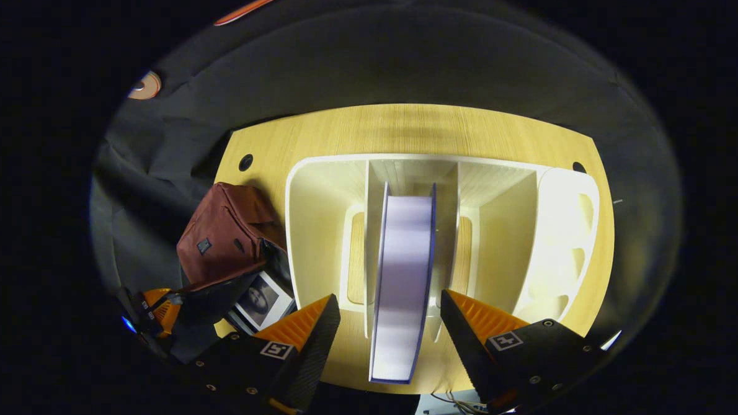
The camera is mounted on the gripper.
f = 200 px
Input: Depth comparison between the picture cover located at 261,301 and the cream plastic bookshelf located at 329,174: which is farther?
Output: The picture cover.
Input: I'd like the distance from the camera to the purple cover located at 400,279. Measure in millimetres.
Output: 108 mm.
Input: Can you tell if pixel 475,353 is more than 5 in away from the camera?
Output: No.
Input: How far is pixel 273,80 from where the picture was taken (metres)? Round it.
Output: 0.24 m.
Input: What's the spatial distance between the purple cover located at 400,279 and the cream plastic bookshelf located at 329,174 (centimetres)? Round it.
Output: 15 cm.
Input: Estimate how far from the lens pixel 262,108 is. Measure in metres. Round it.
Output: 0.36 m.
